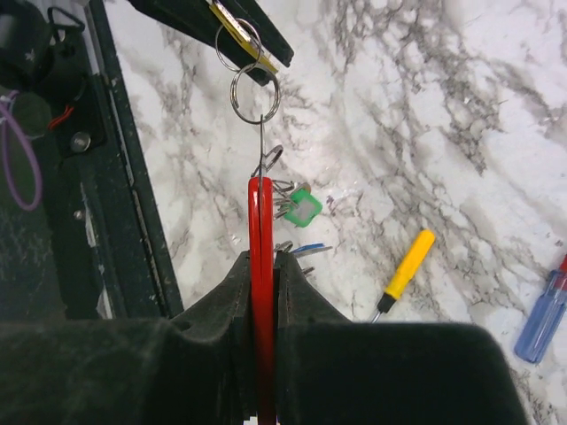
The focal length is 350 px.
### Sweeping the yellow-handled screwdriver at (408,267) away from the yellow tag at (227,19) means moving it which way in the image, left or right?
right

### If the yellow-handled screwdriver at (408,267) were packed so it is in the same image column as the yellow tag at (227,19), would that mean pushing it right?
no

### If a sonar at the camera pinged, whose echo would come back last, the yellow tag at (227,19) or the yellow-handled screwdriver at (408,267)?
the yellow-handled screwdriver

